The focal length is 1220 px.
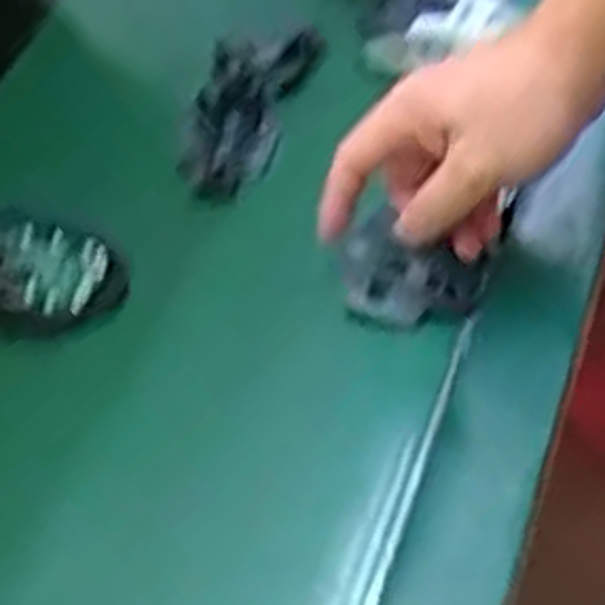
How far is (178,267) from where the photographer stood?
0.657 meters

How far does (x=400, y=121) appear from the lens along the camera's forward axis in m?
0.577

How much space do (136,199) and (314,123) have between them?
11.4cm

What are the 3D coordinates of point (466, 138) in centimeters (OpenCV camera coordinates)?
(7.2, -7.2, 54.1)

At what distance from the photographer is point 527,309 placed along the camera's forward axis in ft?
1.950

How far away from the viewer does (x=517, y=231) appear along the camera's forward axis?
621 mm

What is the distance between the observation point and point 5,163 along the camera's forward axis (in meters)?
0.813

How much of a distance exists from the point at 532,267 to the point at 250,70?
225 mm

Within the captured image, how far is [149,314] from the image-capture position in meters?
0.637

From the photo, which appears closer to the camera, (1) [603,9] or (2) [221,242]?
(1) [603,9]

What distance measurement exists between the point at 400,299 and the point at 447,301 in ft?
0.075

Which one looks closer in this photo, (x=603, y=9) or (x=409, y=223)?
(x=603, y=9)

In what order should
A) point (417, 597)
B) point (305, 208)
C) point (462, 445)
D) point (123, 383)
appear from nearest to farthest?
point (417, 597) → point (462, 445) → point (123, 383) → point (305, 208)

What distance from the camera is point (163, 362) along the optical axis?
2.061 ft

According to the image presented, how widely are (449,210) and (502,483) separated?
13.3 centimetres

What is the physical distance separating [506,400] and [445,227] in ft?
0.299

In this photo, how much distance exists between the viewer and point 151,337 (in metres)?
0.632

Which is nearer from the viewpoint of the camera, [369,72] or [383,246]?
[383,246]

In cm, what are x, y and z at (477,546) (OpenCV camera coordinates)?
(7.3, 10.3, 50.3)

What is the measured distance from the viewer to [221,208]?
679mm

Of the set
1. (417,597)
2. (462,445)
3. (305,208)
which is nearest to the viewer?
(417,597)

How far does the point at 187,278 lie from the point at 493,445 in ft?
0.649

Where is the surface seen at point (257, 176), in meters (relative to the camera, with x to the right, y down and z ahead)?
(-0.024, -0.069, 0.689)
